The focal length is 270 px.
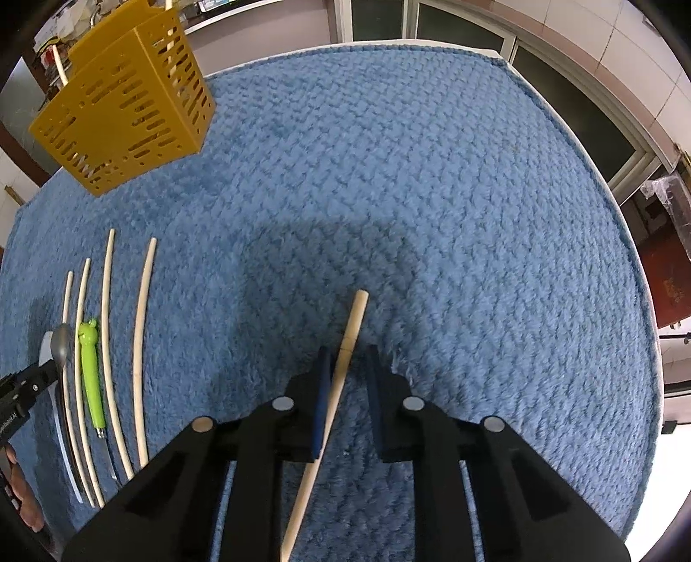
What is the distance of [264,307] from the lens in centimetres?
13.5

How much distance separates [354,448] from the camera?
4.37 inches

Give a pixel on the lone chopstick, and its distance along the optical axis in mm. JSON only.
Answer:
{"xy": [341, 376], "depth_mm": 120}

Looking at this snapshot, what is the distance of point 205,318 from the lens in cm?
13.4

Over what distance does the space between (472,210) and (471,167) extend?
39 mm

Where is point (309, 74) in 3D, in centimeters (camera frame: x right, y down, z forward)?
(-3.7, -21.2, 20.7)

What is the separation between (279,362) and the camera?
12.6cm

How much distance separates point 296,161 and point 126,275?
150mm

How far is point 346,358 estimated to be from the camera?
0.402 feet

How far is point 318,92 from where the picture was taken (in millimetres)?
194

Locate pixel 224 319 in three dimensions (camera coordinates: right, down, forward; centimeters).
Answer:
(-6.6, 1.9, 13.3)

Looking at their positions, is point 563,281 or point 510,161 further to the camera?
point 510,161

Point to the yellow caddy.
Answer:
(125, 117)

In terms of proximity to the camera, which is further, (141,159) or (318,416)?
(141,159)

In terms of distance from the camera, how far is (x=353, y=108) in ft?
0.599

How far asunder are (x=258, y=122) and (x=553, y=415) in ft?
0.974

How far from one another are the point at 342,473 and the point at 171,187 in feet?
0.742

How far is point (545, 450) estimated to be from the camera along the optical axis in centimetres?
10.0

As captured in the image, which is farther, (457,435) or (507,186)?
(507,186)
